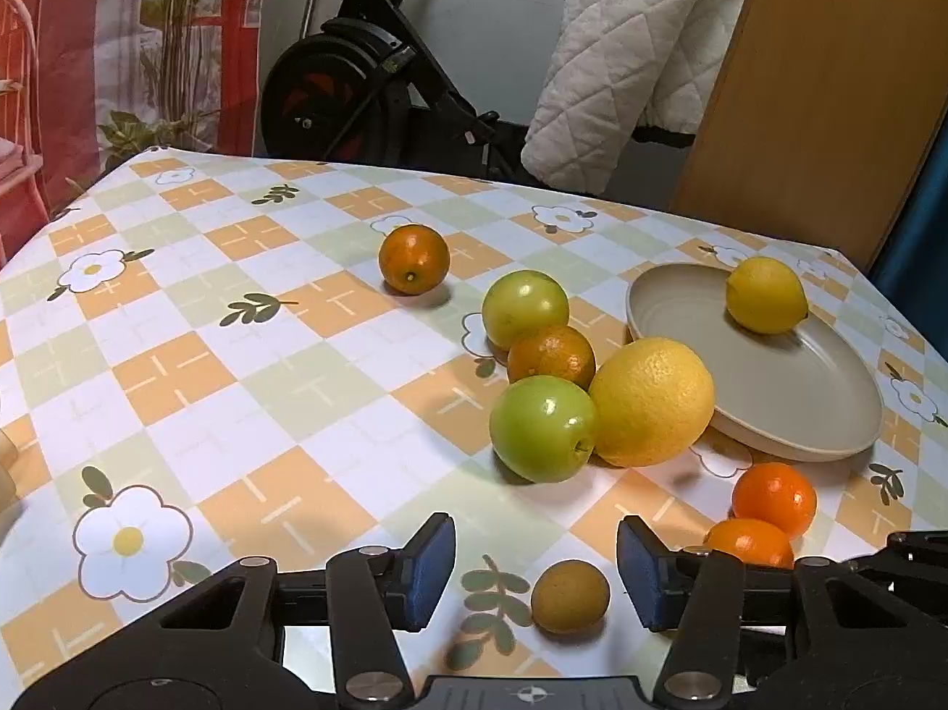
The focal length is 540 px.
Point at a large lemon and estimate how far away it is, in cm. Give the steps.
Position in the image: (652, 400)
Opposite edges: (645, 339), (659, 462)
Span in pixels = sqrt((659 - 645)^2 + (462 - 339)^2) = 124 px
True span ≈ 5.7 cm
Distance = focal length * true span / span in pixels = 540 * 5.7 / 124 = 24.8 cm
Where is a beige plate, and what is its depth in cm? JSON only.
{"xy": [800, 395], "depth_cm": 33.8}
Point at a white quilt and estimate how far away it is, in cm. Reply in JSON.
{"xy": [634, 55], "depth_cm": 70.7}
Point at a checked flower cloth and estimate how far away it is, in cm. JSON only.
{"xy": [185, 373], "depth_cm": 23.4}
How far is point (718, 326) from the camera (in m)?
0.375
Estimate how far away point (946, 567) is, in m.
0.145
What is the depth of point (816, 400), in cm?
33.8
